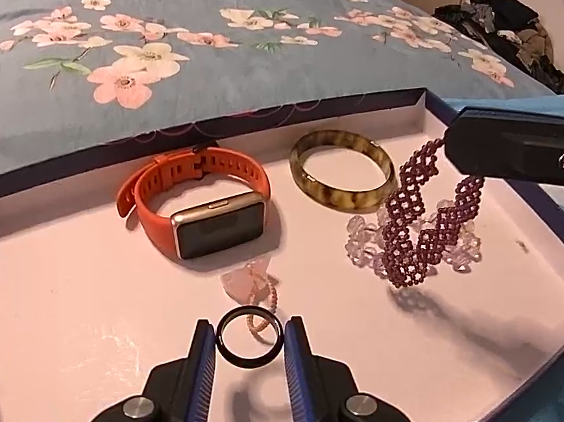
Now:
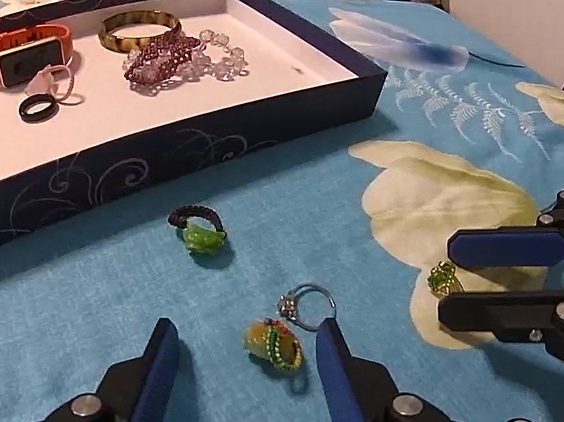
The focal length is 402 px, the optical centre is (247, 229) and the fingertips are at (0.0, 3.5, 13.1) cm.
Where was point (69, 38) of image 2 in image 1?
[268, 190]
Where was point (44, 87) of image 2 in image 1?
[253, 290]
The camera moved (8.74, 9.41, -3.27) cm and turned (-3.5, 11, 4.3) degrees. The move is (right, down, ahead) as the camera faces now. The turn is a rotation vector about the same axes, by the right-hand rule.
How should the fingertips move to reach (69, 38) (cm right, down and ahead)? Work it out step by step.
In image 1: (268, 190)
Lens distortion: too large to triangulate
Depth ≈ 22.0 cm
Right of the camera ≈ -11.6 cm
Down from the camera ≈ -12.4 cm
From the fingertips = (right, down, depth) - fingertips = (-11.6, -12.4, 22.0) - (0.0, 3.5, 13.1) = (-11.6, -15.9, 8.9) cm
Between the fingers? no
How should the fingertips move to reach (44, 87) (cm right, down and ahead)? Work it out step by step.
In image 1: (253, 290)
Lens distortion: too large to triangulate
Depth ≈ 20.0 cm
Right of the camera ≈ -11.8 cm
Down from the camera ≈ -8.2 cm
From the fingertips = (right, down, depth) - fingertips = (-11.8, -8.2, 20.0) - (0.0, 3.5, 13.1) = (-11.8, -11.7, 6.9) cm
Between the fingers? no
